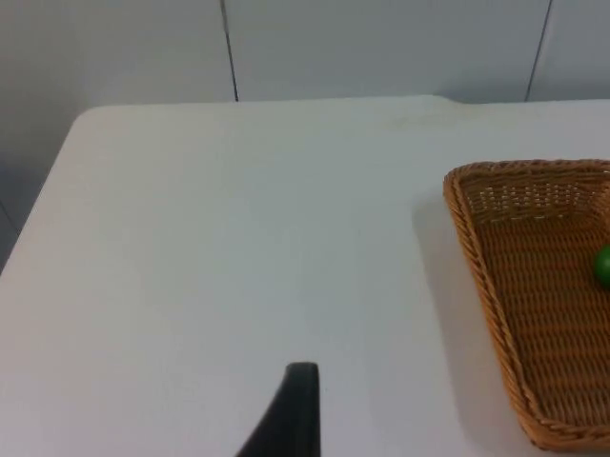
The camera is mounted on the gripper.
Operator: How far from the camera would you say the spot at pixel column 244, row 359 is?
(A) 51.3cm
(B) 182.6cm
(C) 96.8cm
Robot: (A)
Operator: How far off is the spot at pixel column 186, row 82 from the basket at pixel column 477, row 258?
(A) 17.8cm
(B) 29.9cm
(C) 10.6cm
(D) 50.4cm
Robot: (D)
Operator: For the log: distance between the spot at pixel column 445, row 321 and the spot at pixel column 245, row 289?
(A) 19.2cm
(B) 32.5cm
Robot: (A)
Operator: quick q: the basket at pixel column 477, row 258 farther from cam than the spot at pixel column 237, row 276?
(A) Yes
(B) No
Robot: (B)
